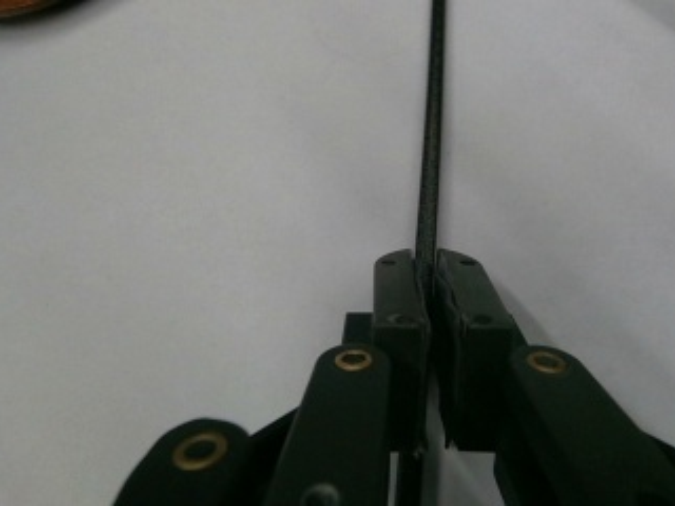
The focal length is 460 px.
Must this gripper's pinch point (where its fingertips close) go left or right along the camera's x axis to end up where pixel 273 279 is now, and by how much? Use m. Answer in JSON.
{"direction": "left", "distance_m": 0.035}

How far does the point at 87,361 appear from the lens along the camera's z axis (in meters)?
0.118

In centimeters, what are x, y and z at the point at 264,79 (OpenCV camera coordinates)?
(-2.2, -5.3, 14.1)

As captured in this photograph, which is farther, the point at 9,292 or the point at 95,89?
the point at 95,89

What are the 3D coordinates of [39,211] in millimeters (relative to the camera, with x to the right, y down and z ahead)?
(-83, -12, 135)

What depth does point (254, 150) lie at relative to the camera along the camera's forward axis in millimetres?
132

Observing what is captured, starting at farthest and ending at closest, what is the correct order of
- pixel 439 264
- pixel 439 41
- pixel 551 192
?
pixel 439 41
pixel 551 192
pixel 439 264

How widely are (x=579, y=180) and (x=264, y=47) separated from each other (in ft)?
0.333

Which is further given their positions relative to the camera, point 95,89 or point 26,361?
point 95,89

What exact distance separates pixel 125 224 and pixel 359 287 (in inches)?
2.64

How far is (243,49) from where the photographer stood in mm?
146

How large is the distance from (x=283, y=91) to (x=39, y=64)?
83mm

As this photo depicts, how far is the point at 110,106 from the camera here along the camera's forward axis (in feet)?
0.477

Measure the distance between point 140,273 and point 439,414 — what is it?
0.280 ft

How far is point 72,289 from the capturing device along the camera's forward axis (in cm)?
12.5

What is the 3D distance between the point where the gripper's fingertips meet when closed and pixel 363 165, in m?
0.036

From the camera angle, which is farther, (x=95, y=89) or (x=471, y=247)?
(x=95, y=89)

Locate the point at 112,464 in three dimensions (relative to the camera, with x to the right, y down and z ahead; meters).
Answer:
(-0.051, 0.048, 0.108)

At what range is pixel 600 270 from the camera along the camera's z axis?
106 millimetres

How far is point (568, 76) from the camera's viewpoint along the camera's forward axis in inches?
4.96

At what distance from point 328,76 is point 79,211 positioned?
3.16 inches

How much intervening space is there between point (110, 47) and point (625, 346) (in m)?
0.173

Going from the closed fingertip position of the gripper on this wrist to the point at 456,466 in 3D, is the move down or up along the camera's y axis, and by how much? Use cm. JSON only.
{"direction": "down", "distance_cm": 3.2}

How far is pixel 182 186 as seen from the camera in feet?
0.431

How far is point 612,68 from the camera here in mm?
125

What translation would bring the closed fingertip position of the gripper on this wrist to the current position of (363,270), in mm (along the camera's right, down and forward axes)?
(-12, -2, 4)

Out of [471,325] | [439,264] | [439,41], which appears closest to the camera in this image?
[471,325]
